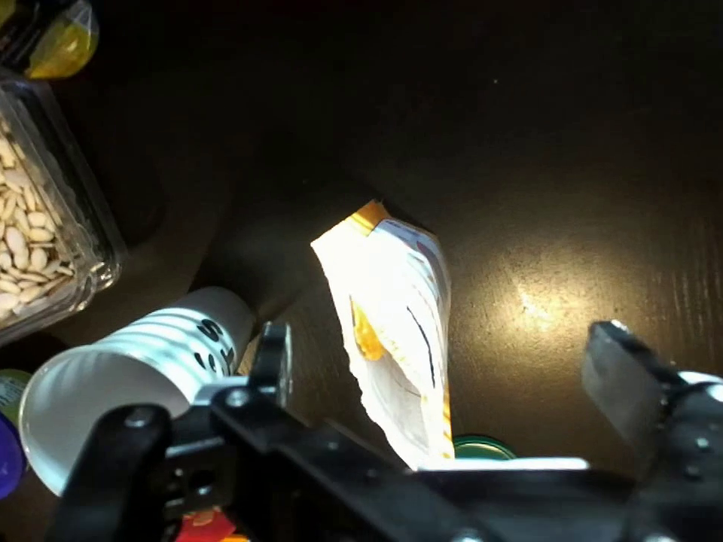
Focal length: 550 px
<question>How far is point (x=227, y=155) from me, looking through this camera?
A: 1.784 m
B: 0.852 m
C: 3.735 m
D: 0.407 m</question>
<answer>D</answer>
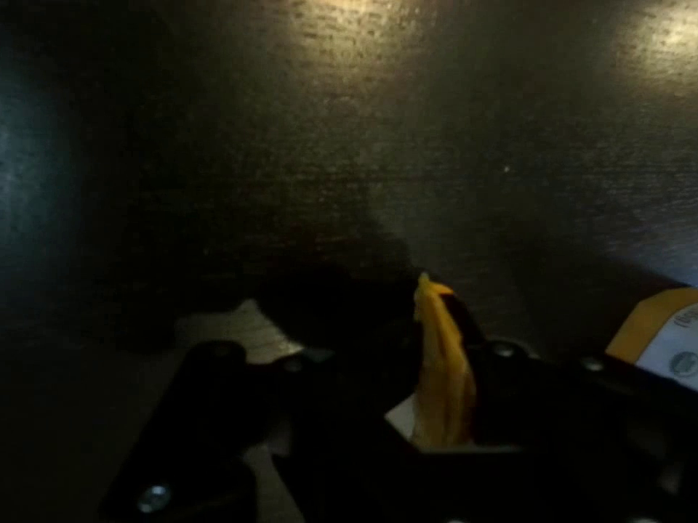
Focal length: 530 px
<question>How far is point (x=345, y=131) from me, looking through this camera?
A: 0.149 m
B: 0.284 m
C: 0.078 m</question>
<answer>A</answer>
